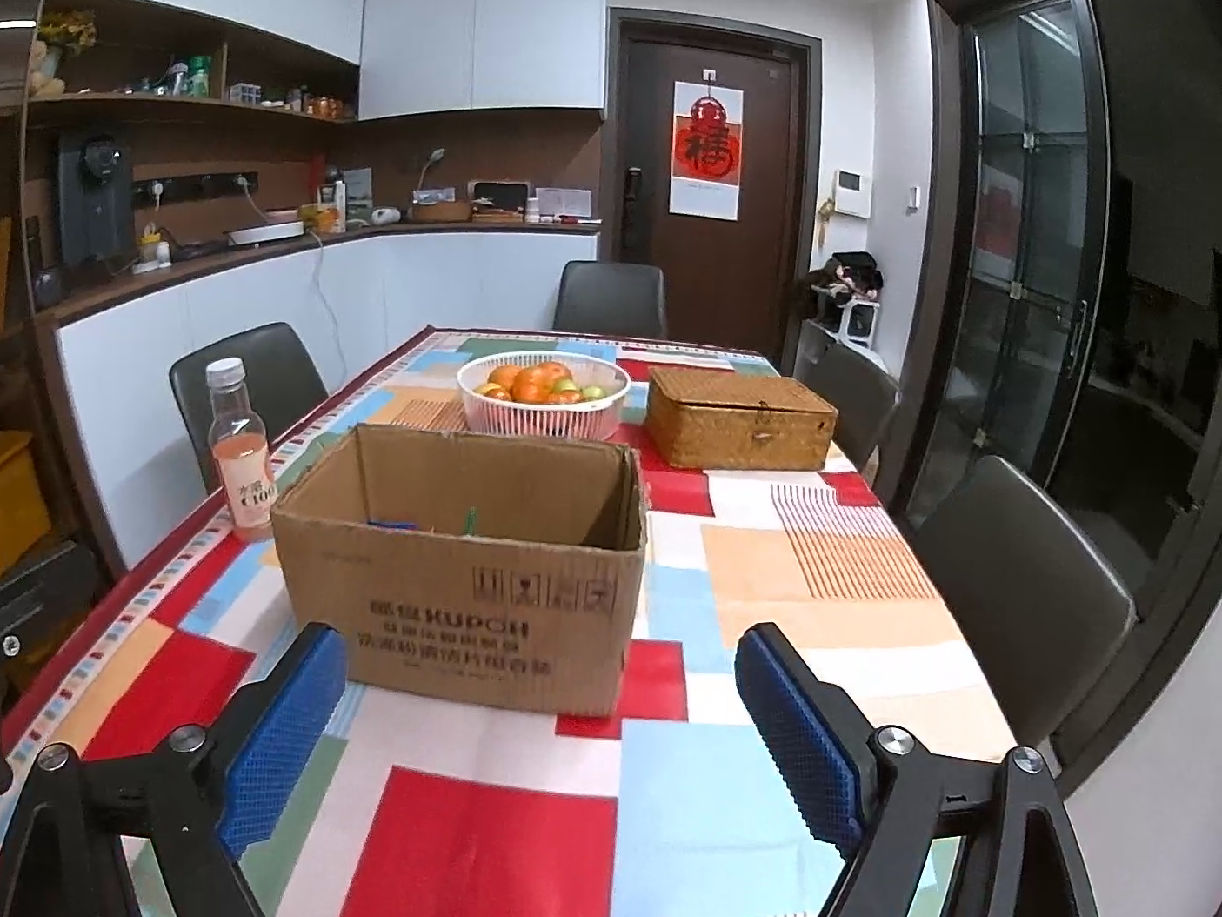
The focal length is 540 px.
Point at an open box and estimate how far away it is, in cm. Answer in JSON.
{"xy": [464, 572], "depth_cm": 29.8}
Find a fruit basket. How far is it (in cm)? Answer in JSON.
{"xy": [546, 406], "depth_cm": 67.5}
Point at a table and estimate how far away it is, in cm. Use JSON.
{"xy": [794, 563], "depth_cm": 51.6}
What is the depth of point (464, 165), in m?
2.094
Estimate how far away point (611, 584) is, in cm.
28.8
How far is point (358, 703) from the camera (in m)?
0.357
